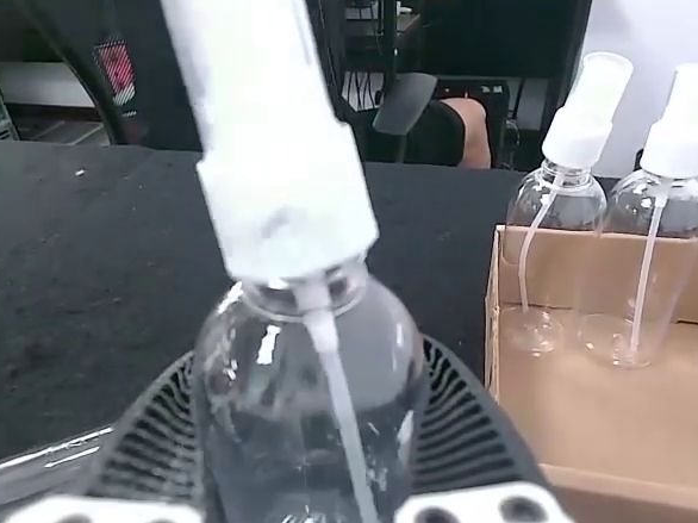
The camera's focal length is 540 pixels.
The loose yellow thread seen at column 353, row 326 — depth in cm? There isn't a loose yellow thread in this view.
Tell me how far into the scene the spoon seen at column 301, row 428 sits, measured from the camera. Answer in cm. This photo doesn't show any spoon.
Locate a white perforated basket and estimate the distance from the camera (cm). I can't tell, because I don't see any white perforated basket.
